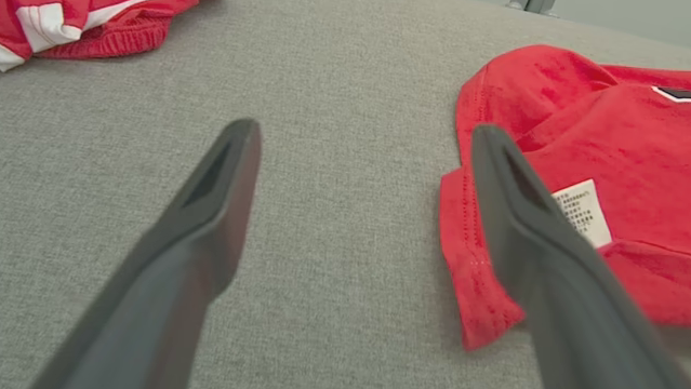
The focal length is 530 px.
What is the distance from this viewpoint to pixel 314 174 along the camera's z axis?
0.286 m

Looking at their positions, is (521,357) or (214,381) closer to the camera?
(214,381)

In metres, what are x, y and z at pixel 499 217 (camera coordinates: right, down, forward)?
(0.025, 0.004, 0.088)

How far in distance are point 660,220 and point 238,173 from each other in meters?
0.266

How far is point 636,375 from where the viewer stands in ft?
0.210

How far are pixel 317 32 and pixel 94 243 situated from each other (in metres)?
0.226

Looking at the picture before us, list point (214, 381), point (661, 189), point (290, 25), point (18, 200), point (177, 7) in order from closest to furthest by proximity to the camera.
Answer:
point (214, 381)
point (18, 200)
point (661, 189)
point (177, 7)
point (290, 25)

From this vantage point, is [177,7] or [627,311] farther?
[177,7]

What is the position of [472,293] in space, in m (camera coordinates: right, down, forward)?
(0.053, 0.041, 0.231)

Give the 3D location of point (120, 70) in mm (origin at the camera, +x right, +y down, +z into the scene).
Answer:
(-138, -76, 318)

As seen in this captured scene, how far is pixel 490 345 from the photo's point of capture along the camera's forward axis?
245mm

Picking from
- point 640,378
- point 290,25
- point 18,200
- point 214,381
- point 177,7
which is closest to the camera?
point 640,378

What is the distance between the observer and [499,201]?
89 mm

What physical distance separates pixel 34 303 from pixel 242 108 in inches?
5.77

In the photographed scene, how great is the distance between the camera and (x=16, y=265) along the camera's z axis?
0.741 feet

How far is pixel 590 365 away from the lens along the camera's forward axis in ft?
0.220

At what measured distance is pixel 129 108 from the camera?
0.970ft

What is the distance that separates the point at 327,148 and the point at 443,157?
0.070 meters

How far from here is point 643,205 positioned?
28.4cm

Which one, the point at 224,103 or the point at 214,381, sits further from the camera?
the point at 224,103

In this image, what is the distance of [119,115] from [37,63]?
74 mm

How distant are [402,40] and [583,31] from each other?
225 millimetres

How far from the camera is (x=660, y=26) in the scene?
909 mm
